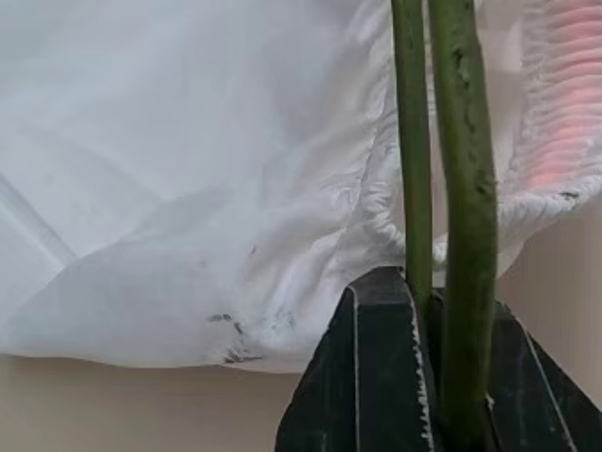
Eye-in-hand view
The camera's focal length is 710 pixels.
Q: Let me check the distance from pixel (175,192) to pixel (43,261). Give it in mm. Number only.
A: 36
Q: Let me check the distance from pixel (552,4) to pixel (486,408). Give it in mm. Number only.
A: 85
Q: Let me check the distance from pixel (490,238) to pixel (218,41). Give it in mm. Number only.
A: 155
Q: Please compare pixel (492,422) and pixel (552,4) and say which is nearer to the camera.
A: pixel (492,422)
Q: Pixel (43,261) is how far from the camera (mm)? Number only.
A: 175
